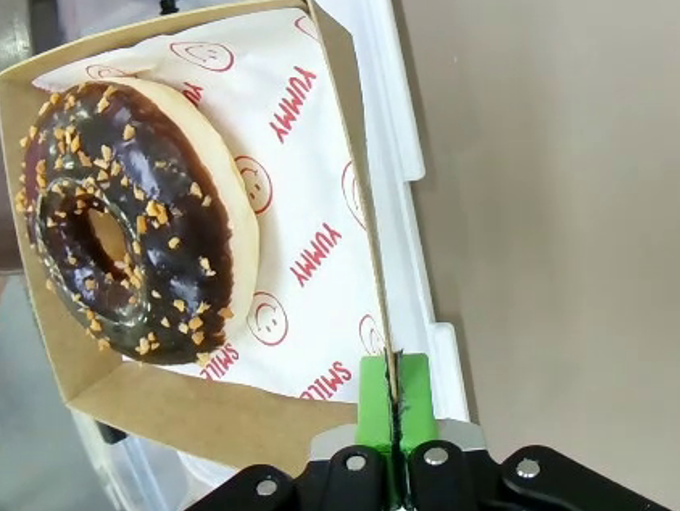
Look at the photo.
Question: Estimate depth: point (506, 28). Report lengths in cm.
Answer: 32.7 centimetres

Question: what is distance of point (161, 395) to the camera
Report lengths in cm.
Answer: 21.0 centimetres

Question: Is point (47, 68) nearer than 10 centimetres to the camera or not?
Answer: no

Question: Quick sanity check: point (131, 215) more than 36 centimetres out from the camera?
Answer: no

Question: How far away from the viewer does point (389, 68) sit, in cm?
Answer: 34.1 centimetres

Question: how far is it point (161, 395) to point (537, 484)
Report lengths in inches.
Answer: 6.1 inches

